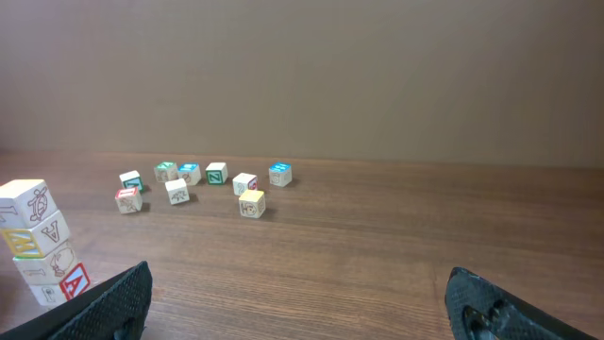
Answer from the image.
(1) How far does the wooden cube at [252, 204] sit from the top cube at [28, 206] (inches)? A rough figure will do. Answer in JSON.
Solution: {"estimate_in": 10}
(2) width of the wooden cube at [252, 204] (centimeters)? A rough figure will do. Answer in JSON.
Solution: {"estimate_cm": 4}
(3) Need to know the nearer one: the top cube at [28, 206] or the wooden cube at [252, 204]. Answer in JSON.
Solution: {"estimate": "top cube"}
